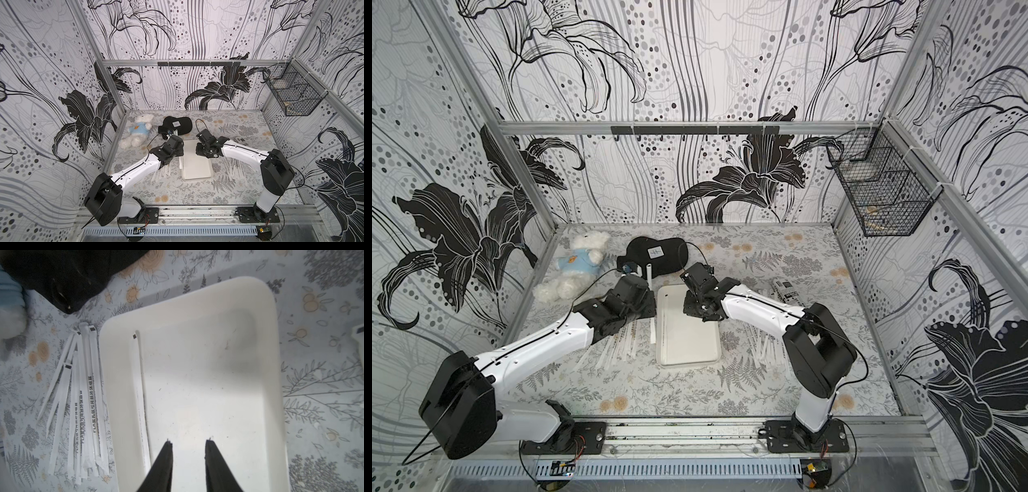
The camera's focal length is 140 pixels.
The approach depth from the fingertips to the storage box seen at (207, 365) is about 3 in.
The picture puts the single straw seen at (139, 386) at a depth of 7 in.
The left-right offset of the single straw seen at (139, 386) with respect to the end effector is 3 in to the left.
